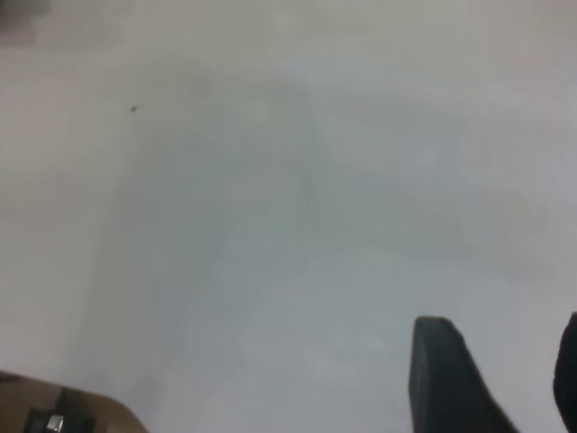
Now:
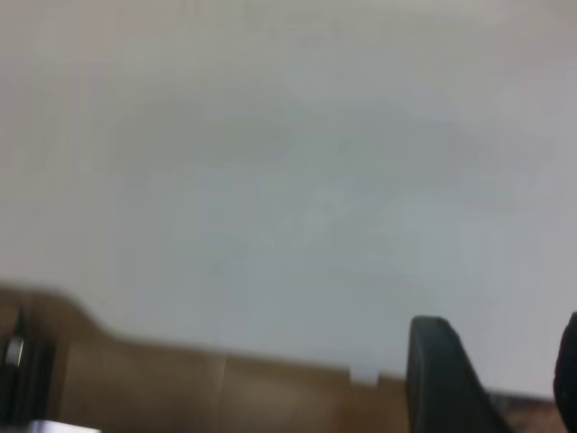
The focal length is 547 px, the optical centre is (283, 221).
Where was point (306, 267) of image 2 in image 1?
[358, 394]
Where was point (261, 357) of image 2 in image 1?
out of view
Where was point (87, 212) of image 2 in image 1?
[143, 321]
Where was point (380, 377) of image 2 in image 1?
out of view
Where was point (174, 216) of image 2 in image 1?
[227, 331]
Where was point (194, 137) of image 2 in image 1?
[251, 252]
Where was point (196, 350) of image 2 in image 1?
out of view
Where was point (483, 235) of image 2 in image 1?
[546, 373]
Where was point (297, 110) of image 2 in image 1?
[353, 230]
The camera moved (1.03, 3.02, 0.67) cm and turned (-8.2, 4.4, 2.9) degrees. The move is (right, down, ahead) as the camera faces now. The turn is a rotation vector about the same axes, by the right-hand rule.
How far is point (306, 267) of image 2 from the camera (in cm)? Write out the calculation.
Same point in image 1: (358, 394)
Lens distortion: small
With the camera's turn undone = (358, 394) rotated by (8.2, -4.4, -2.9) degrees = (320, 307)
Parallax in y = 307 - 267 = 40 px
Pixels from centre = 307 - 221 = 86 px
Depth = (focal length * move down - pixels from centre * move ahead) / parallax = (547 * 3.02 - 86 * 0.67) / 40 = (1651.94 - 57.62) / 40 = 1594.32 / 40 = 39.9 cm
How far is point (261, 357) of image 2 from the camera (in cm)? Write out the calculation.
Same point in image 1: out of view, so can't triangulate
Estimated depth ~ 39.1 cm
